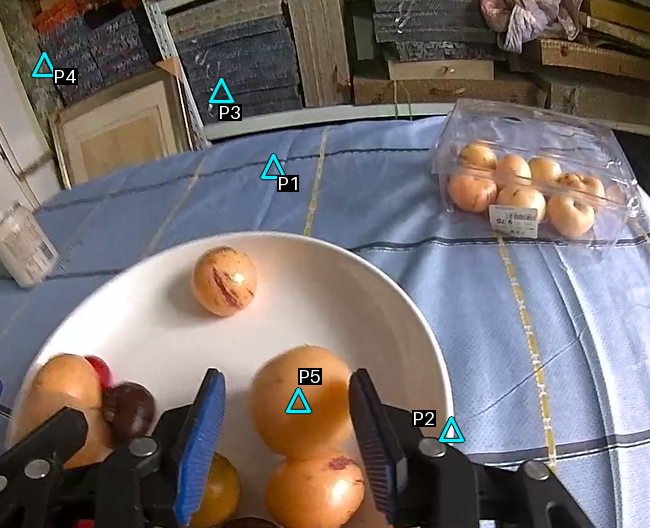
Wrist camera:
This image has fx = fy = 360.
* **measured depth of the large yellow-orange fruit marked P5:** 5 inches
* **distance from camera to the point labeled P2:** 5 inches
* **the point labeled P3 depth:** 44 inches
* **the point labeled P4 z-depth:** 40 inches
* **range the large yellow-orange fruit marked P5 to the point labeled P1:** 13 inches
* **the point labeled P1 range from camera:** 16 inches
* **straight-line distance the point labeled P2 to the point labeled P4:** 70 inches
